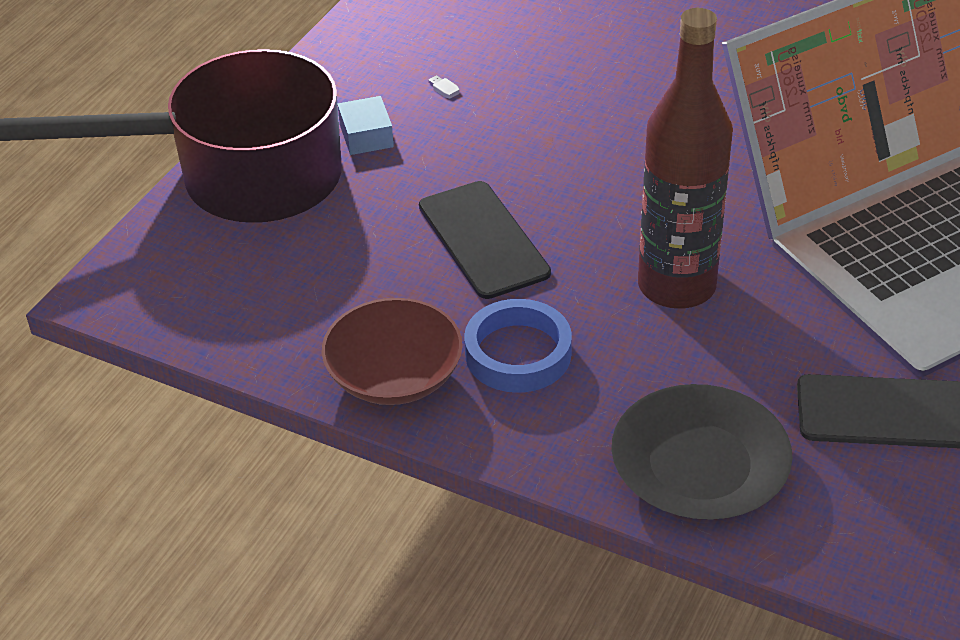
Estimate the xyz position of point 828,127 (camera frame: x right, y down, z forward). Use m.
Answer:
(0.344, -0.190, 1.613)

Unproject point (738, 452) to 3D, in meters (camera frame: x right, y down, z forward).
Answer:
(0.224, 0.115, 1.417)

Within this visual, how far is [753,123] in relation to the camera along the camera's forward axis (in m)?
1.57

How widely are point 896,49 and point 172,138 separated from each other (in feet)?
5.57

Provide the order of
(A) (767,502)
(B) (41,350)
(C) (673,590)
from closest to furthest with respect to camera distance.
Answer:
(A) (767,502), (C) (673,590), (B) (41,350)

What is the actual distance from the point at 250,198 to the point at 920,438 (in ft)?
2.25

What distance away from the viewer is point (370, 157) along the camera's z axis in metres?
1.73

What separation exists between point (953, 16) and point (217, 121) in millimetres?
772

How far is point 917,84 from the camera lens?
1652 millimetres

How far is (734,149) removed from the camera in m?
1.73

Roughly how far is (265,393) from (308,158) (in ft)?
0.89

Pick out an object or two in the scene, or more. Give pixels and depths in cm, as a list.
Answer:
- phone [484,239]: 161.9 cm

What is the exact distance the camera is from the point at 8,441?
2.48m

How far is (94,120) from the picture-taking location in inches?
63.39

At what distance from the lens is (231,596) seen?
2.27 metres

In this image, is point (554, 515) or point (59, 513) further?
point (59, 513)

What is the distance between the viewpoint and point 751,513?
1373mm

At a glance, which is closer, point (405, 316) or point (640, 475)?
point (640, 475)
